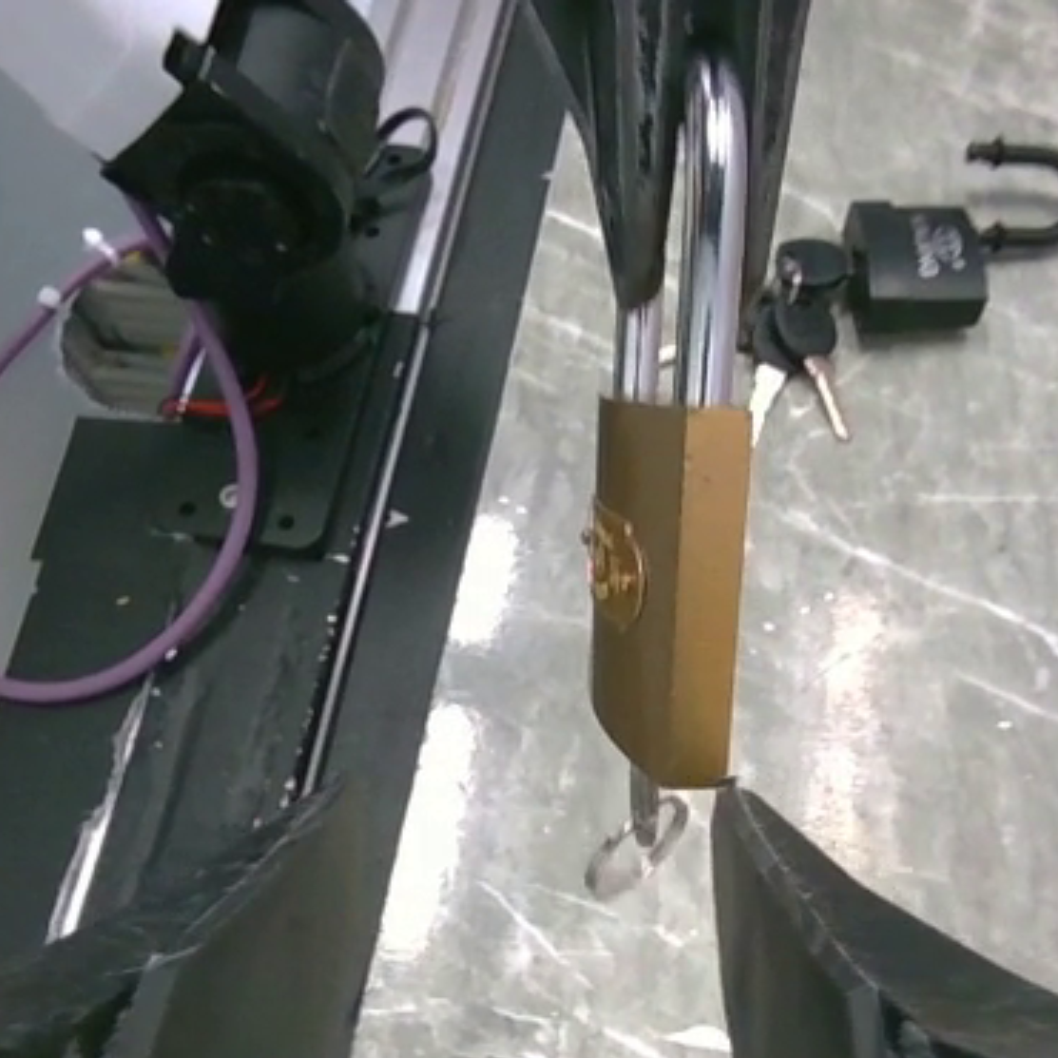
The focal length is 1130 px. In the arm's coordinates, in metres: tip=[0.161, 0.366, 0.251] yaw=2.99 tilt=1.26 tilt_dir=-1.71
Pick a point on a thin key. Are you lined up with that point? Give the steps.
Thin key: at (774, 363)
Where the gripper would land if lowered straight down: (587, 1007)
Gap right in the image ≈ 0.076 m
Gap up in the image ≈ 0.246 m
Image right, in the arm's axes = (cos(yaw), sin(yaw)) = (cos(2.99), sin(2.99)) = (-0.989, 0.151)
Image up, in the arm's axes = (-sin(yaw), cos(yaw)) = (-0.151, -0.989)
Move = gap right * image right + gap up * image up = 0.076 * (-0.989, 0.151) + 0.246 * (-0.151, -0.989) = (-0.112, -0.232) m
Goal = tip + move = (0.161, 0.366) + (-0.112, -0.232) = (0.049, 0.134) m
Distance to move = sqrt((-0.112)^2 + (-0.232)^2) = 0.258 m
Lined up (within 0.02 m)? 0.258 >= 0.02, so no
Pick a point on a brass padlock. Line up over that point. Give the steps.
Brass padlock: at (674, 471)
Where the gripper would land if lowered straight down: (587, 1007)
Gap right in the image ≈ 0.019 m
Gap up in the image ≈ 0.039 m
Image right, in the arm's axes = (cos(yaw), sin(yaw)) = (cos(2.99), sin(2.99)) = (-0.989, 0.151)
Image up, in the arm's axes = (-sin(yaw), cos(yaw)) = (-0.151, -0.989)
Move = gap right * image right + gap up * image up = 0.019 * (-0.989, 0.151) + 0.039 * (-0.151, -0.989) = (-0.025, -0.036) m
Goal = tip + move = (0.161, 0.366) + (-0.025, -0.036) = (0.136, 0.330) m
Distance to move = sqrt((-0.025)^2 + (-0.036)^2) = 0.044 m
Already lined up (within 0.02 m)? 0.044 >= 0.02, so no
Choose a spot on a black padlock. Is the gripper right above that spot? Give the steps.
Black padlock: at (922, 255)
Where the gripper would land if lowered straight down: (587, 1007)
Gap right in the image ≈ 0.132 m
Gap up in the image ≈ 0.279 m
Image right, in the arm's axes = (cos(yaw), sin(yaw)) = (cos(2.99), sin(2.99)) = (-0.989, 0.151)
Image up, in the arm's axes = (-sin(yaw), cos(yaw)) = (-0.151, -0.989)
Move = gap right * image right + gap up * image up = 0.132 * (-0.989, 0.151) + 0.279 * (-0.151, -0.989) = (-0.173, -0.256) m
Goal = tip + move = (0.161, 0.366) + (-0.173, -0.256) = (-0.012, 0.110) m
Distance to move = sqrt((-0.173)^2 + (-0.256)^2) = 0.309 m
Lined up (within 0.02 m)? 0.309 >= 0.02, so no
